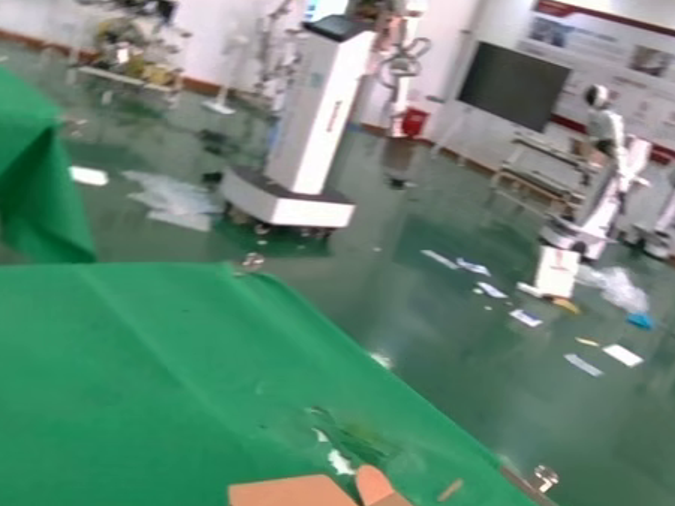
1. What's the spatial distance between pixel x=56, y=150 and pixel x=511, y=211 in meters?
Approximately 5.02 m
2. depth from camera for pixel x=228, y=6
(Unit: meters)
Approximately 5.90 m
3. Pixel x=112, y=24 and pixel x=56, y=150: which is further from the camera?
Pixel x=112, y=24
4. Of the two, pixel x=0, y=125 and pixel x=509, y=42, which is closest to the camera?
Pixel x=0, y=125
